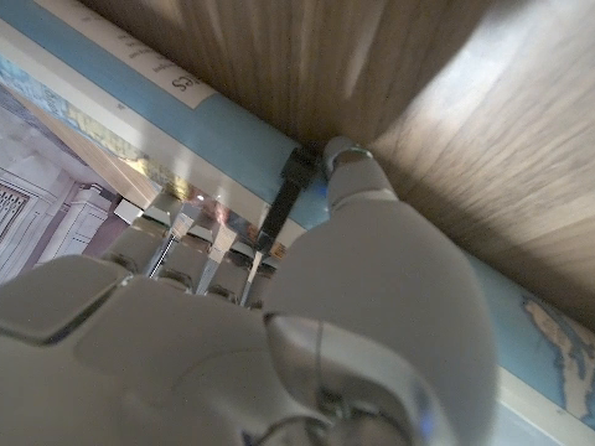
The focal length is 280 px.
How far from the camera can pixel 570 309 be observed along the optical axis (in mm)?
151

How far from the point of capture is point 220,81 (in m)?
0.132

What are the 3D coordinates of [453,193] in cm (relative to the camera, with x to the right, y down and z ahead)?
(6.4, -1.1, 12.5)

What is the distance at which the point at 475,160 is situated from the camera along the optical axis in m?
0.108

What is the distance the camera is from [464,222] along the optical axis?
0.446 feet

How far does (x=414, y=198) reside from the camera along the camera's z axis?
5.41 inches

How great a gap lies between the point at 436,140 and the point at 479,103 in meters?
0.018

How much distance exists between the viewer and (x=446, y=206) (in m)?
0.133

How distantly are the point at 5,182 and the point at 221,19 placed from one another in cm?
63.0

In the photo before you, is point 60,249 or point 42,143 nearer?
point 42,143

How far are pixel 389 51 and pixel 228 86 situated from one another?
0.076m

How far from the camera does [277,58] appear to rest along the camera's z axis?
0.108m

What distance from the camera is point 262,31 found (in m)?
0.102

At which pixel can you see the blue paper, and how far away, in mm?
[224,130], 113 mm

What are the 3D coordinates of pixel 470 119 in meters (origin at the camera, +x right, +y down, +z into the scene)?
(0.054, -0.030, 0.096)

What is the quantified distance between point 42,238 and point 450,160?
2.561 feet

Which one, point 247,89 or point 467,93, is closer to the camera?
point 467,93

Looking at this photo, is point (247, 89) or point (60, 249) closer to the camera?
point (247, 89)
